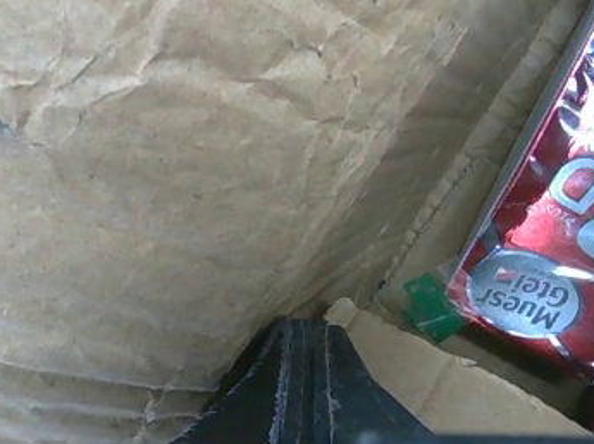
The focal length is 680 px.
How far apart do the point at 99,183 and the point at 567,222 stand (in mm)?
145

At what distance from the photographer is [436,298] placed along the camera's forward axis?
21.8 centimetres

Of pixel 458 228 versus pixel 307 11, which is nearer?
pixel 307 11

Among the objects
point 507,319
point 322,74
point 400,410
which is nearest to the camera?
point 400,410

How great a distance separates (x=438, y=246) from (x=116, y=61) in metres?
0.149

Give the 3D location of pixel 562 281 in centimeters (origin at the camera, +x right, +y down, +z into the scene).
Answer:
(8.2, 1.8, 20.4)

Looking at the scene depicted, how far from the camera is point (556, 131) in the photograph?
20.0cm

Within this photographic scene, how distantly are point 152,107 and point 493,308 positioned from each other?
5.55 inches

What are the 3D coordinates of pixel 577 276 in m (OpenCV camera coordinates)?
(0.086, 0.017, 0.202)

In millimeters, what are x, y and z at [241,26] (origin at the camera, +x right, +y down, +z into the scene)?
(-8, -30, 106)

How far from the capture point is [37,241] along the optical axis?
11.5 centimetres

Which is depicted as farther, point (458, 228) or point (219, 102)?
point (458, 228)

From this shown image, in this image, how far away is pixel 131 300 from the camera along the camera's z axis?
12.4 cm

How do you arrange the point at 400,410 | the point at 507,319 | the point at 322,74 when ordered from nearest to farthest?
the point at 400,410, the point at 322,74, the point at 507,319

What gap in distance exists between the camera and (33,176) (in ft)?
0.362

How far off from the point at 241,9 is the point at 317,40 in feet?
0.045

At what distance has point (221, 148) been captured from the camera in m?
0.115

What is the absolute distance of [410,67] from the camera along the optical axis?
4.74 inches

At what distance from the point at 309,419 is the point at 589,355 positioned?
140 mm

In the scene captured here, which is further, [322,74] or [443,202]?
[443,202]

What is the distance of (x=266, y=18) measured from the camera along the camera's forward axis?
0.348 feet

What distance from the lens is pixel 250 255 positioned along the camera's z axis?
12.7cm
